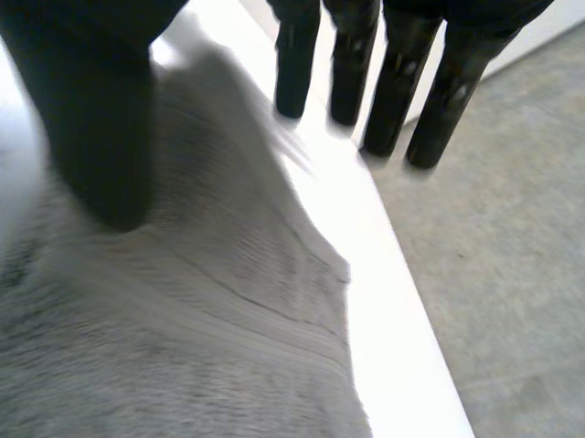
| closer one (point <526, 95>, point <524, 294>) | point <524, 294> |
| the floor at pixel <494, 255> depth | 64.2 cm |
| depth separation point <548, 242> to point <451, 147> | 18.4 cm |
